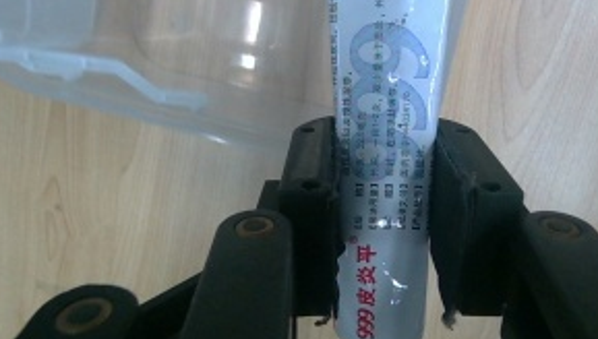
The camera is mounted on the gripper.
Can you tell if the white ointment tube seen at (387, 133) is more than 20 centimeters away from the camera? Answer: Nope.
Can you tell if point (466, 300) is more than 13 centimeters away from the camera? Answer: Nope.
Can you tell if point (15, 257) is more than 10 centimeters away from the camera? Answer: Yep.
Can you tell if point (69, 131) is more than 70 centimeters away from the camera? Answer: Nope.
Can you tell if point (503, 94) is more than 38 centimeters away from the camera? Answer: Nope.
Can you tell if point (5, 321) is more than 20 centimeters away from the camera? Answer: Yep.
